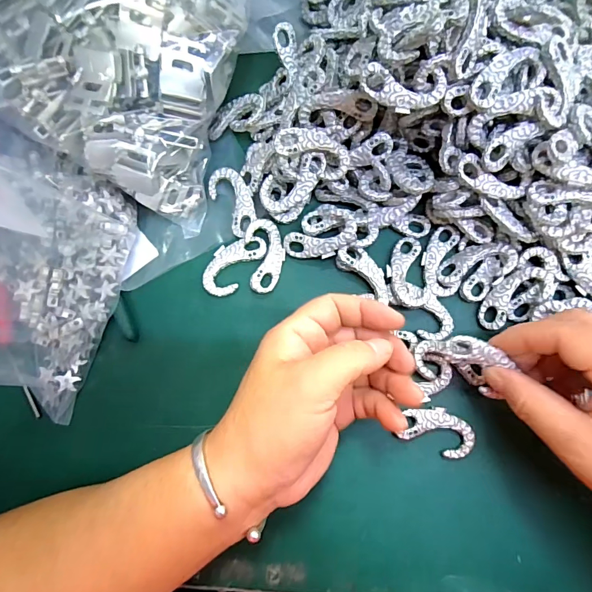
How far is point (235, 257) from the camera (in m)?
0.27
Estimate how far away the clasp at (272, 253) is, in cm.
26.8
